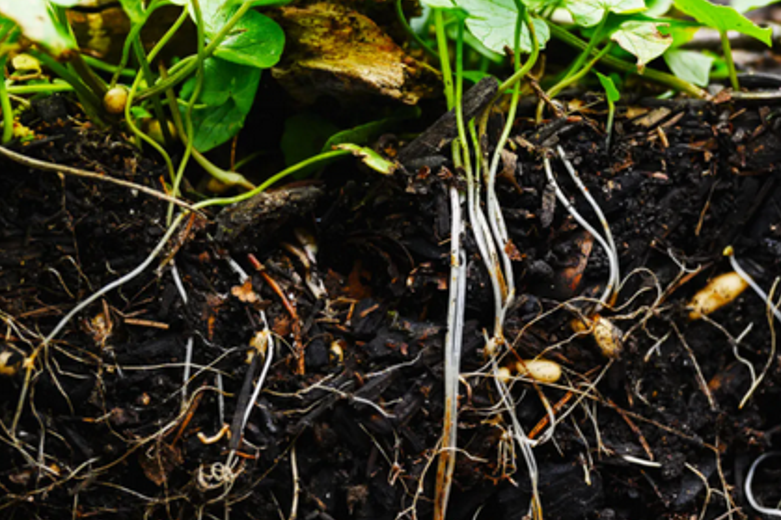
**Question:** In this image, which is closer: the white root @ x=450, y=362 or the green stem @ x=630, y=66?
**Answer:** white root

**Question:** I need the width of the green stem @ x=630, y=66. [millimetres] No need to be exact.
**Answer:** 2

